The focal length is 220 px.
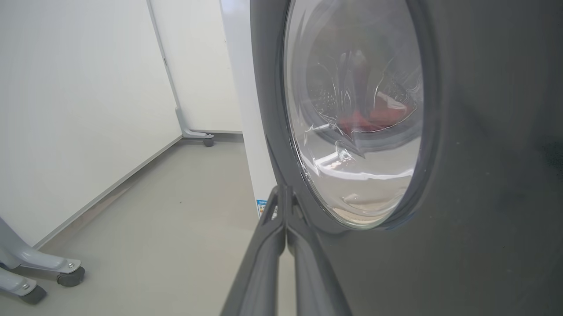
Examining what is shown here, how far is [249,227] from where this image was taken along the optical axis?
1.994 ft

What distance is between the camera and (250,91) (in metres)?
0.418

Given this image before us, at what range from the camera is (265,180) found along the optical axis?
54.5cm
